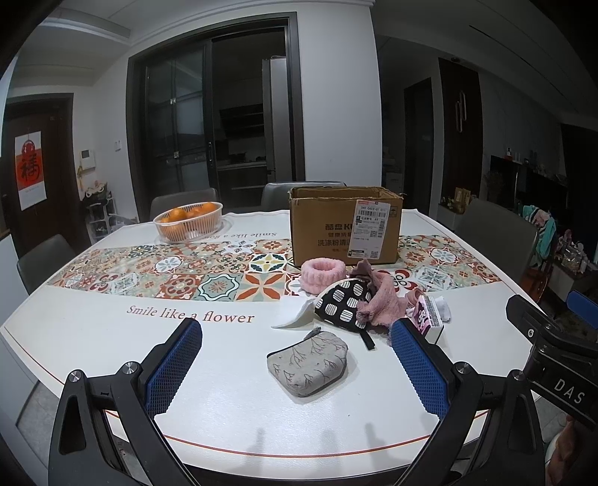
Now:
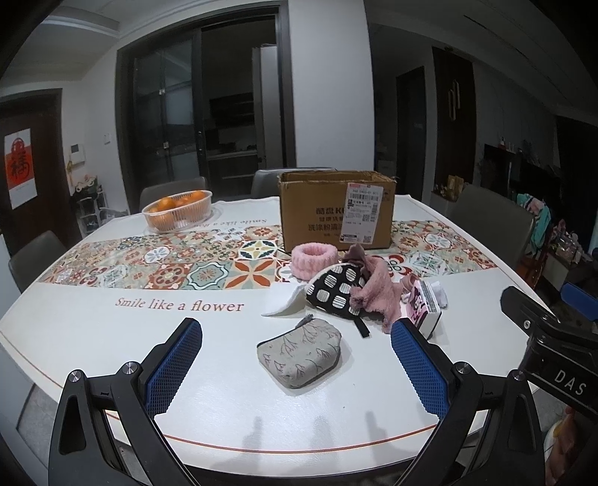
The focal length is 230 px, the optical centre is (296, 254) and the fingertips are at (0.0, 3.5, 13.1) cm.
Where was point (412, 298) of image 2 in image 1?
[416, 312]
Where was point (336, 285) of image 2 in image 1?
[344, 299]
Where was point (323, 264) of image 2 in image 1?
[332, 279]
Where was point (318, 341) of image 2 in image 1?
[326, 353]
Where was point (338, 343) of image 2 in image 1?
[344, 354]
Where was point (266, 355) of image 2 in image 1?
[276, 365]
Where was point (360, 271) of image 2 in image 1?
[367, 286]
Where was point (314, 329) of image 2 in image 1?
[322, 341]
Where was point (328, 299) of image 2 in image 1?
[336, 313]
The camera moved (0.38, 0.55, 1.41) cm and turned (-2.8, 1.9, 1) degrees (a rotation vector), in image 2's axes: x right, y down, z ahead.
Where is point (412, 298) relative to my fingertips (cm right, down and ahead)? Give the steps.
Same point in image 1: (416, 312)
Lens distortion: too large to triangulate
Depth ≈ 29.0 cm
Right of the camera ≈ 16.3 cm
Down from the camera ≈ 6.2 cm
Offset = (right, down, depth) - fingertips = (16.3, 6.2, 29.0) - (0.0, 3.5, 13.1) = (16.3, 2.7, 15.9) cm
Between the fingers? no
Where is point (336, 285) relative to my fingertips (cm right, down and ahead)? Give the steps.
Same point in image 1: (344, 299)
Lens distortion: small
Without the rotation = (344, 299) rotated by (2.8, -1.9, -1) degrees = (336, 286)
Disparity in y = 286 - 285 = 1 px, too small to triangulate
Depth ≈ 32.6 cm
Right of the camera ≈ 5.8 cm
Down from the camera ≈ 4.5 cm
Offset = (right, down, depth) - fingertips = (5.8, 4.5, 32.6) - (0.0, 3.5, 13.1) = (5.8, 1.0, 19.5) cm
Between the fingers? no
